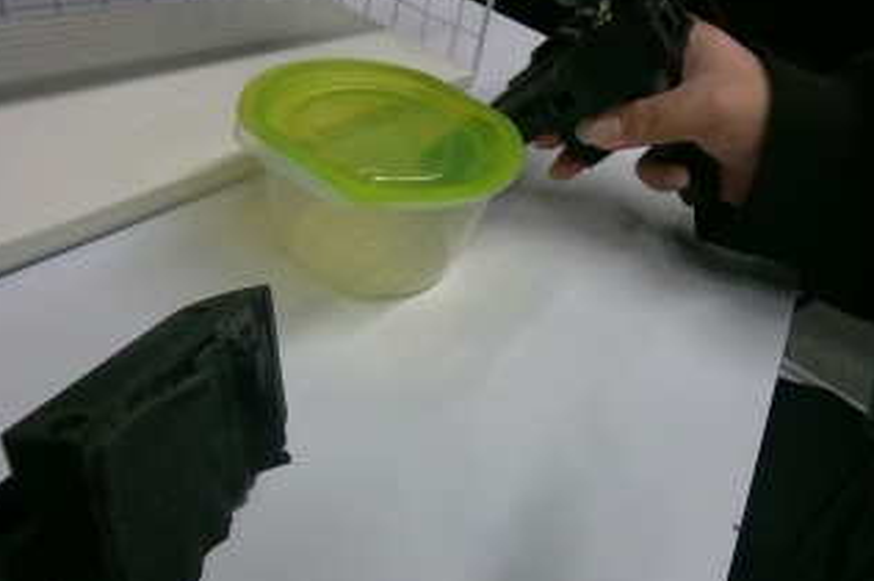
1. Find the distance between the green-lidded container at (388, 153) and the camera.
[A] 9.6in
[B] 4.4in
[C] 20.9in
[A]
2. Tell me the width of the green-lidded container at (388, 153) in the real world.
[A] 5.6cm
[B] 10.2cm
[B]
